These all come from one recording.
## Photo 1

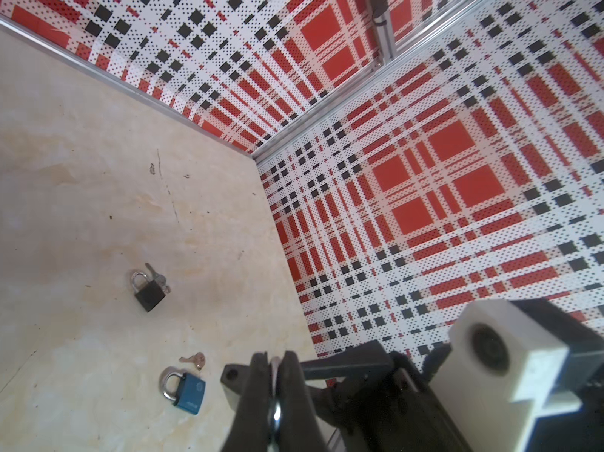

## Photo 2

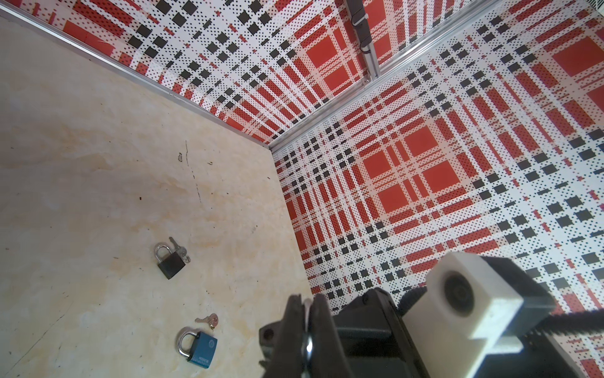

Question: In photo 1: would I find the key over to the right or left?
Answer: left

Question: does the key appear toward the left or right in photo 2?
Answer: left

